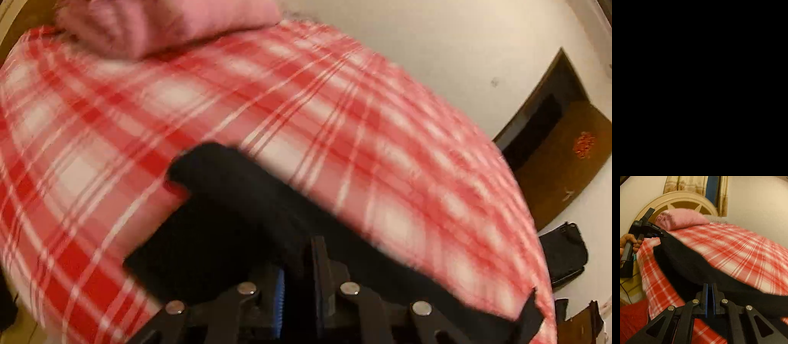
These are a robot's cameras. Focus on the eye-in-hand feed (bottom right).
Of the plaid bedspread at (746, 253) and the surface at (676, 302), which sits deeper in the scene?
the plaid bedspread at (746, 253)

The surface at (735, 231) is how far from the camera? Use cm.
79.6 cm

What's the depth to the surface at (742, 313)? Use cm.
5.7 cm

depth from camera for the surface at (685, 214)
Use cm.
62.8 cm

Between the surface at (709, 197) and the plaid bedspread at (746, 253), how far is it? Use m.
1.462 m

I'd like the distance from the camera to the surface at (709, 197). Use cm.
121.0 cm

